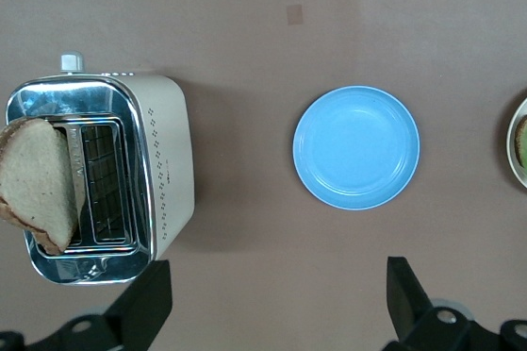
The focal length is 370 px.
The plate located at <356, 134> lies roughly 43.4cm from the fingertips.
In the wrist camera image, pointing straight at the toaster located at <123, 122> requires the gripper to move up.
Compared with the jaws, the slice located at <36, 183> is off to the left.
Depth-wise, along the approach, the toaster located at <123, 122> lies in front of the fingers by 24.4cm.
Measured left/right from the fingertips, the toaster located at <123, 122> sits 19.2cm to the left.
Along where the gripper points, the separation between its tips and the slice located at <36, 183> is 21.3cm.
